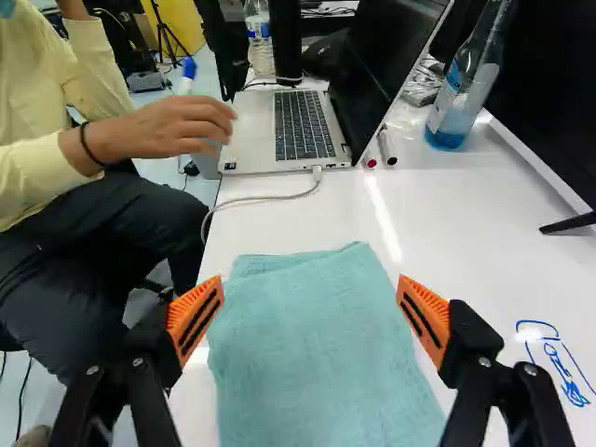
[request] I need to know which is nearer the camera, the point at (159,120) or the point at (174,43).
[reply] point at (159,120)
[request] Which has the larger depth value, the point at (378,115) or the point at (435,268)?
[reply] point at (378,115)
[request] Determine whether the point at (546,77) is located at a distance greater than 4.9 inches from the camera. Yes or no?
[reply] Yes.
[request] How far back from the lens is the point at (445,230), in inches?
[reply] 11.7
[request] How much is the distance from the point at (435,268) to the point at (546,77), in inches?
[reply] 12.4
